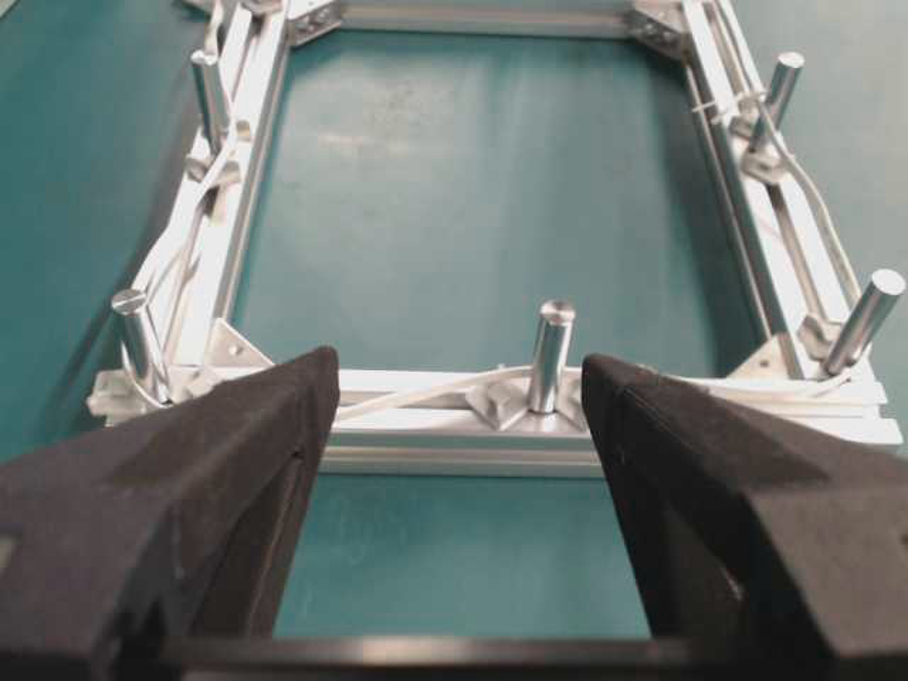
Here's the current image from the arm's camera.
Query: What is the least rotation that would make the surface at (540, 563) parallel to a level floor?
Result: 0°
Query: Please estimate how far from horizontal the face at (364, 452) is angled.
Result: 77°
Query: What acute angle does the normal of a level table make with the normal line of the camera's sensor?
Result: 41°
